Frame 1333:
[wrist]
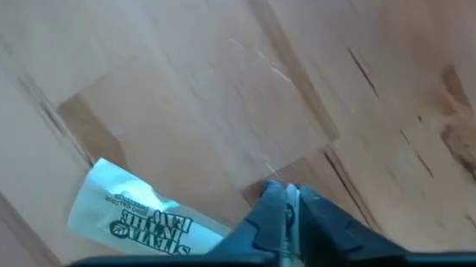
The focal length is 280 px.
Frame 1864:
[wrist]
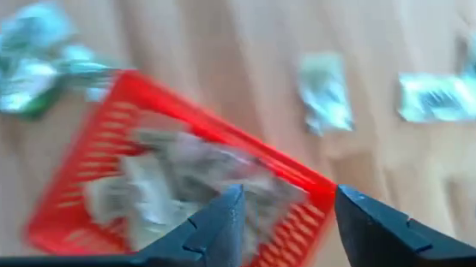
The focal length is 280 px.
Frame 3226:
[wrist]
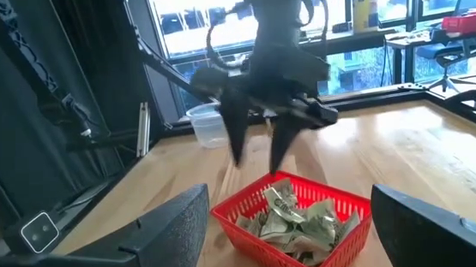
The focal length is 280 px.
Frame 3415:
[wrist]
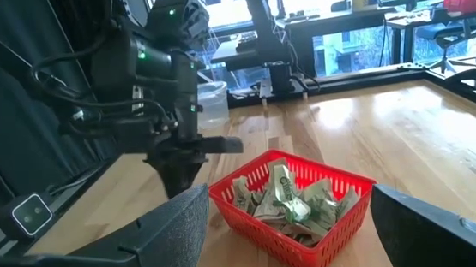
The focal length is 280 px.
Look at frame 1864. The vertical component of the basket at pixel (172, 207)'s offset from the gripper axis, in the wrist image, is 4.9 cm down.
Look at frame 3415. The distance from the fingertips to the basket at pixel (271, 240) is 16.9 cm.
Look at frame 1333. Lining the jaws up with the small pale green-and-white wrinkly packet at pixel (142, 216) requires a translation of 5.8 cm left and 0.7 cm down.
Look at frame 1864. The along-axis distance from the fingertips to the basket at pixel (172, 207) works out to 6.7 cm.
